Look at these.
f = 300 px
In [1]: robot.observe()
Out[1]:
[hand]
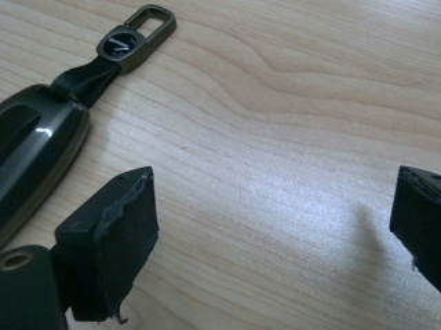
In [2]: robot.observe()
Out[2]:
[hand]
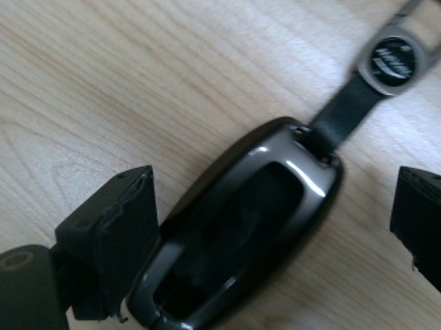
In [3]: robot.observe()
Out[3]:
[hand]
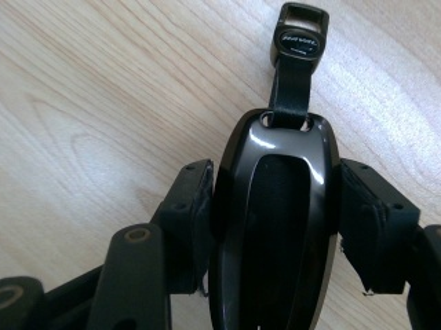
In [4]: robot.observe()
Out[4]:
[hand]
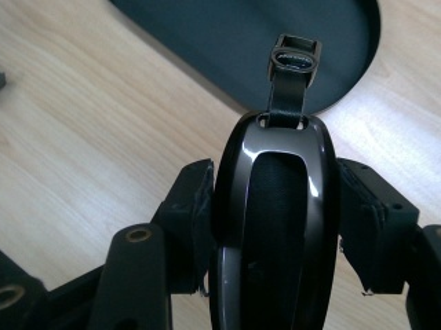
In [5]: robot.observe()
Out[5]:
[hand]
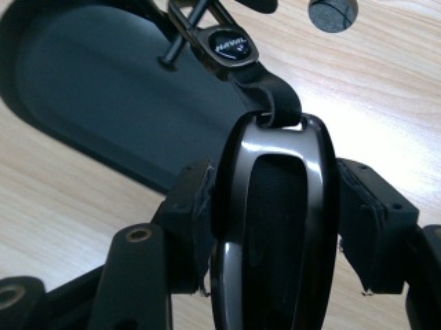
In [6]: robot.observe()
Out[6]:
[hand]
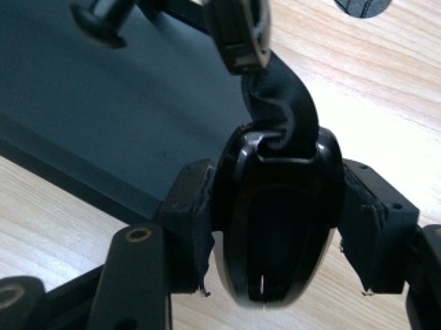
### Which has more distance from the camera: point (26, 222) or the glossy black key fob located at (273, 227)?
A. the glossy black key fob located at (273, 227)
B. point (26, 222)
B

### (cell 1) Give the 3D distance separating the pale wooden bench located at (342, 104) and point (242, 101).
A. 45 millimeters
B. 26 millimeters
A

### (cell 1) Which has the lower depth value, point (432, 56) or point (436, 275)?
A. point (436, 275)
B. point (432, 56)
A

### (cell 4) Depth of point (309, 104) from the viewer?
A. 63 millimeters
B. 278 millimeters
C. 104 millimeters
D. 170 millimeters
B

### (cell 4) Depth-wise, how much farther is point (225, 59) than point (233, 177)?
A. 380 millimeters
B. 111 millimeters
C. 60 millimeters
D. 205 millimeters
D

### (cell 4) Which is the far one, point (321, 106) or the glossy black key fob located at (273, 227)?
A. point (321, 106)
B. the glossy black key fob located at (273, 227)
A

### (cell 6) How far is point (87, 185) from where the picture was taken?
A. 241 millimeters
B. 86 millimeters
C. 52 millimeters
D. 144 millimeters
A

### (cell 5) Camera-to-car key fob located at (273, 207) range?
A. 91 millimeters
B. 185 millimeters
A

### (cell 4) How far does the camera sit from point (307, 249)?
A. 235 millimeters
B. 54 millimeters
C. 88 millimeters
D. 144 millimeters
C

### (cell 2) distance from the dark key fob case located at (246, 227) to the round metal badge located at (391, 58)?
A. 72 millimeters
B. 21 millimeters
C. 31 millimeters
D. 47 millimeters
A

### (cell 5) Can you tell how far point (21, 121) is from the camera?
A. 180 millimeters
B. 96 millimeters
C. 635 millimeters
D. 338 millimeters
D

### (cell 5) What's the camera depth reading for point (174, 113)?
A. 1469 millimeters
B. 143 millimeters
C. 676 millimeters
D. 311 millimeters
D

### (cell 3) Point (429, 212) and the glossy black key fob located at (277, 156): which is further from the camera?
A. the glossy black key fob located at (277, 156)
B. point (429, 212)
B

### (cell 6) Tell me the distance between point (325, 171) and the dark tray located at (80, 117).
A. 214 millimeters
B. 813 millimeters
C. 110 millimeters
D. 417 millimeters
A

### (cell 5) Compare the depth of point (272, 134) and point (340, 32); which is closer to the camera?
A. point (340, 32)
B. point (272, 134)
B

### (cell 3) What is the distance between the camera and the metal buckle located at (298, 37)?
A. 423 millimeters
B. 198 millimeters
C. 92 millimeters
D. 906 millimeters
C

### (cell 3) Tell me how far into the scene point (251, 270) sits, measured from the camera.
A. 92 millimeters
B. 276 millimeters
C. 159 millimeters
A

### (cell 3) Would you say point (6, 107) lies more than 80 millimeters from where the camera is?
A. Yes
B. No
A

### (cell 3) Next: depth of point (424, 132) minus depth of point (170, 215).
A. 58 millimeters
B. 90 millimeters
A

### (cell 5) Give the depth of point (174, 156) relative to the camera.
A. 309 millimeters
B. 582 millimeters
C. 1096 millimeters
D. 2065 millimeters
A

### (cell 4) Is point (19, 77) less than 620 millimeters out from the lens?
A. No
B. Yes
B

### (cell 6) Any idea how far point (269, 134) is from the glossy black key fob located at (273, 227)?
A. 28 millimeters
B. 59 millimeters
A

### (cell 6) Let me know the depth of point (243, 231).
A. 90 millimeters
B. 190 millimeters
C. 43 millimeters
A

